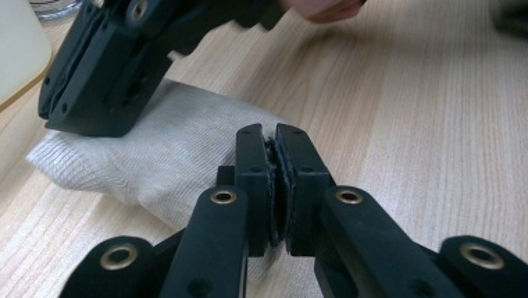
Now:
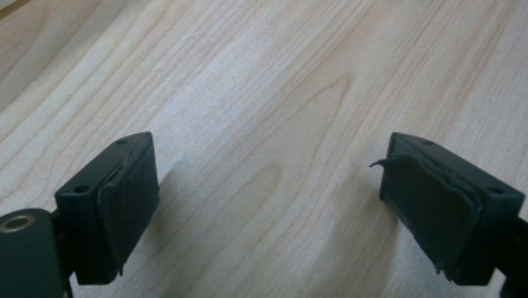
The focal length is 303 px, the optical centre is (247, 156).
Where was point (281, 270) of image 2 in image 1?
out of view
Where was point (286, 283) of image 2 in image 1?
out of view
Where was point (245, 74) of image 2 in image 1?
out of view
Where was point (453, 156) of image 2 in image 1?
on the gripper
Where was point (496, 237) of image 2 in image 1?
on the gripper
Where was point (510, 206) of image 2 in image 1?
on the gripper
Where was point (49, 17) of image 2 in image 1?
out of view
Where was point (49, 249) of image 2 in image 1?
on the gripper
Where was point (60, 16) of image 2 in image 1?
out of view
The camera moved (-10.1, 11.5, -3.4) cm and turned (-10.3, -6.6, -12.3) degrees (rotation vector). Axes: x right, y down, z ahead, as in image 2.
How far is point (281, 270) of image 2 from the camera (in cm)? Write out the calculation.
In image 1: out of view, so can't triangulate
Depth ≈ 9.3 cm
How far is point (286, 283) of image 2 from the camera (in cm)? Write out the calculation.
In image 1: out of view, so can't triangulate
Depth ≈ 9.2 cm
